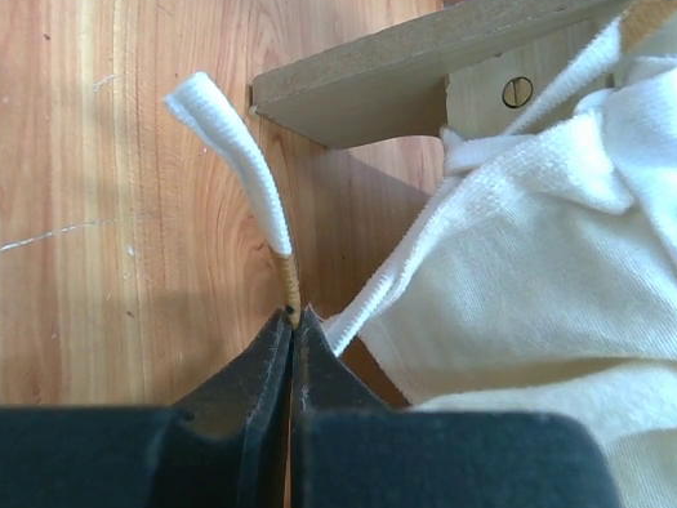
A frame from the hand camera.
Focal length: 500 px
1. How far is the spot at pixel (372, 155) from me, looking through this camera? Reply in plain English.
The spot at pixel (372, 155) has a depth from the camera of 11.9 inches.
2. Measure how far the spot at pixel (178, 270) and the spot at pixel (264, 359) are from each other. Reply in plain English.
The real-world distance between the spot at pixel (178, 270) and the spot at pixel (264, 359) is approximately 2.5 inches.
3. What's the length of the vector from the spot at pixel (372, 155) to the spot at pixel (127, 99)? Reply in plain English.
Taking depth into account, the spot at pixel (372, 155) and the spot at pixel (127, 99) are 7.1 inches apart.
